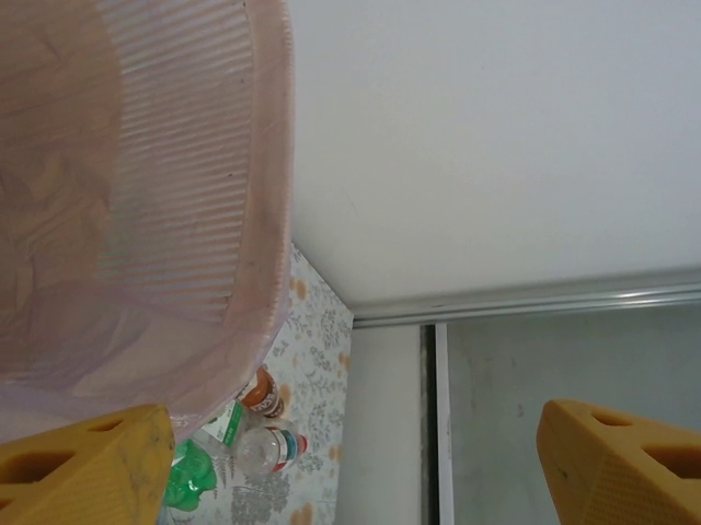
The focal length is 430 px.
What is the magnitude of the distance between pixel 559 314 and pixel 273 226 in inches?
37.03

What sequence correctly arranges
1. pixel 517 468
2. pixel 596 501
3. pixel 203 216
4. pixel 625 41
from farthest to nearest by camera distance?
pixel 517 468
pixel 625 41
pixel 203 216
pixel 596 501

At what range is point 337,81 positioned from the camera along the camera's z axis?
0.58 meters

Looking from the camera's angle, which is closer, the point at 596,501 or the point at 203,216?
the point at 596,501

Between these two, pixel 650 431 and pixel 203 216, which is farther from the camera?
pixel 203 216

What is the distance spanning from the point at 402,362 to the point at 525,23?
0.80 metres

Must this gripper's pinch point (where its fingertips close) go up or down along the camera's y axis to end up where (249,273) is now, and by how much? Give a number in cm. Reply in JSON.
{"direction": "up", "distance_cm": 3.0}

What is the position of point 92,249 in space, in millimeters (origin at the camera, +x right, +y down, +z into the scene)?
(-133, -7, 225)

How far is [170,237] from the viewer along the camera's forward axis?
21.4 centimetres

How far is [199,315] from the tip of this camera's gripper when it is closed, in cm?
11.8

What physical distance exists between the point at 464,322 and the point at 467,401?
195mm

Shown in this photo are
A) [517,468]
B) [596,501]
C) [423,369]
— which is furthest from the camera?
[423,369]

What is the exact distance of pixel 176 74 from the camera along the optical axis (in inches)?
8.62

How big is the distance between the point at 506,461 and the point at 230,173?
0.89 m

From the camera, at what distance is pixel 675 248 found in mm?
852

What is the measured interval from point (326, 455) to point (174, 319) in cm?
74.6

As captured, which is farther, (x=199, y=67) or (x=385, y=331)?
(x=385, y=331)

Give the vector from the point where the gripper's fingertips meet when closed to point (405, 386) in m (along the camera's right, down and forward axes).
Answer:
(0.146, 0.271, 0.968)

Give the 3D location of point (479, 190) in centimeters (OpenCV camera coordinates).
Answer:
(23.1, -12.5, 74.5)

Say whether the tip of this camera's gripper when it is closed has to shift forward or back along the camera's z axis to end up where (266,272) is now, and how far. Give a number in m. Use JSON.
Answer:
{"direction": "forward", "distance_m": 0.095}

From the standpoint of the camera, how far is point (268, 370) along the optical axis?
69.8cm

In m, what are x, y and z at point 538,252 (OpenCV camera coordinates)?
(0.398, -0.022, 0.889)

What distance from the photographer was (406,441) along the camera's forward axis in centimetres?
99.1

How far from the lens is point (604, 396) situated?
2.878 feet

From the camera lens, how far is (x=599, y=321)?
0.95 m

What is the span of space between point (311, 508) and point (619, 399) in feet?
2.11

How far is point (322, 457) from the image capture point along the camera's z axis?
2.710 ft
